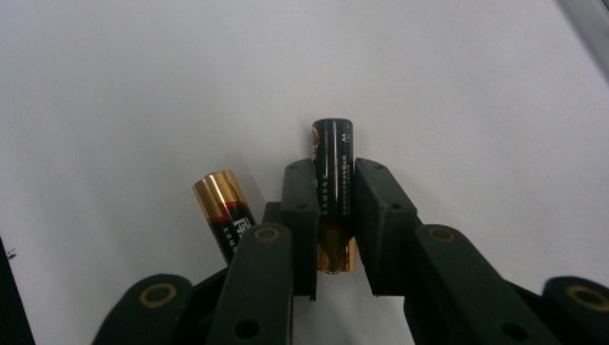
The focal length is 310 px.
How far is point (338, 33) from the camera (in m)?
0.121
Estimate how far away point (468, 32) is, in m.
0.120
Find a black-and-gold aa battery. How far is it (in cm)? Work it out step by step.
Location: (219, 193)
Edge pixels: (208, 223), (246, 205)
Span in the image = √((246 - 208)² + (223 - 205)²) = 42 px
True span ≈ 1.3 cm
Depth = focal length × true span / span in the image = 310 × 1.3 / 42 = 9.6 cm
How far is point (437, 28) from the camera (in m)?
0.121
